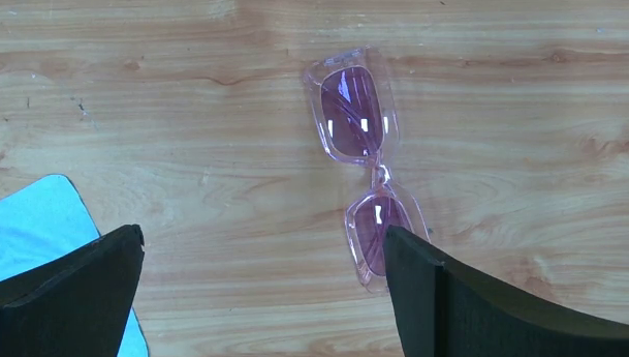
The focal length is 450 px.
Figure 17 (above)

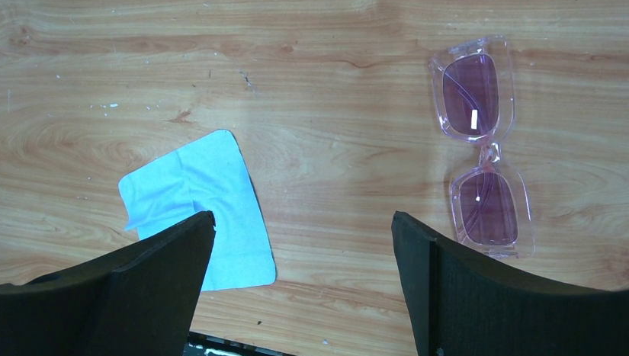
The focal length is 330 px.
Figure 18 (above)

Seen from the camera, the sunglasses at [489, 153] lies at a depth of 23.1 centimeters.
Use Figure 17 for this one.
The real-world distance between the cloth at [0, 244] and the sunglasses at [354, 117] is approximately 24.3 centimeters.
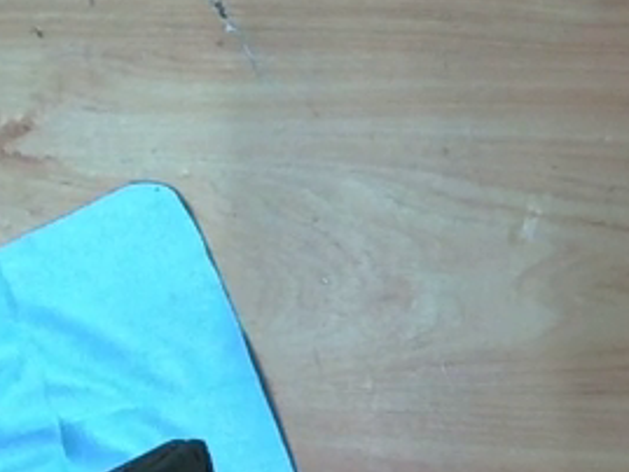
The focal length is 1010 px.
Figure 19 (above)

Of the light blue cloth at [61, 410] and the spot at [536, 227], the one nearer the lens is the spot at [536, 227].
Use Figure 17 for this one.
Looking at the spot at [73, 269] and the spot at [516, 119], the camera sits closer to the spot at [73, 269].
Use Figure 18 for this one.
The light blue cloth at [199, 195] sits 29.2 centimeters from the camera.
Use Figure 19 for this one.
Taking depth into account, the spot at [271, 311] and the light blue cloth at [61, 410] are 6.8 centimeters apart.
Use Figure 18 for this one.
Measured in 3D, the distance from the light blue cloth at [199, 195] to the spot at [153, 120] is 8.1 centimeters.
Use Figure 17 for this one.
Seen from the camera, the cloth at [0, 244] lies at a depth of 27.3 centimeters.
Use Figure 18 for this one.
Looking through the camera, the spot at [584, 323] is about 4.8 centimeters away.
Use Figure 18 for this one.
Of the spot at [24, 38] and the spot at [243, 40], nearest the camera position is the spot at [243, 40].
